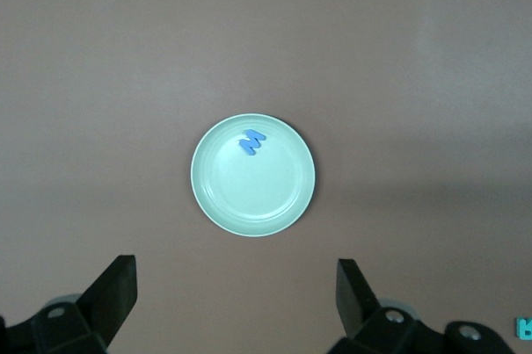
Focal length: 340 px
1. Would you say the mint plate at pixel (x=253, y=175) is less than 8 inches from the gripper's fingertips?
no
